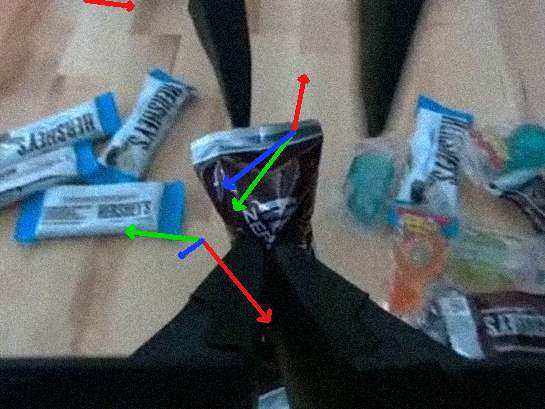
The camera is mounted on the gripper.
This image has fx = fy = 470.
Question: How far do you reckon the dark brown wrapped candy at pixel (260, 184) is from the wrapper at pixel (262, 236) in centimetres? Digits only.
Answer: 1.2

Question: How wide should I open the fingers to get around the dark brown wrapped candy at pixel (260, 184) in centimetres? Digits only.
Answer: 2.7

